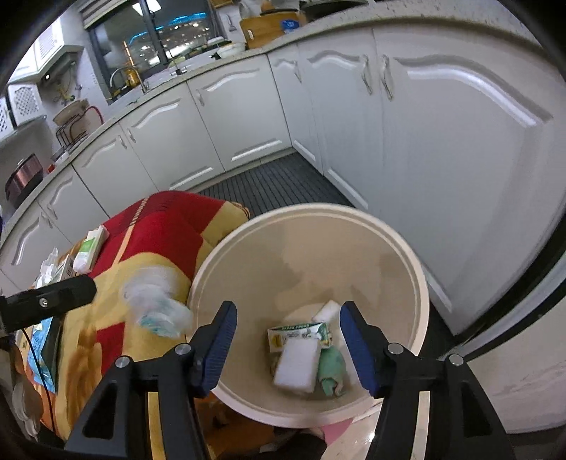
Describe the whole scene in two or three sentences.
A kitchen with white cabinets runs along the back, with a sink and window at the upper left. In the foreground, a round beige tub with a few small items inside sits next to a red and yellow patterned cloth with more items on it. Dark gripper fingers reach in from the bottom of the view.
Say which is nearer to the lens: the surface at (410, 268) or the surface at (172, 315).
The surface at (172, 315)
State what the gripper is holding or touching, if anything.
Nothing that can be seen
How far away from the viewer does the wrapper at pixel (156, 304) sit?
17.6 cm
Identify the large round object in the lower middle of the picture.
It is a beige plastic tub or basin.
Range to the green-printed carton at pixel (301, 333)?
34.7 cm
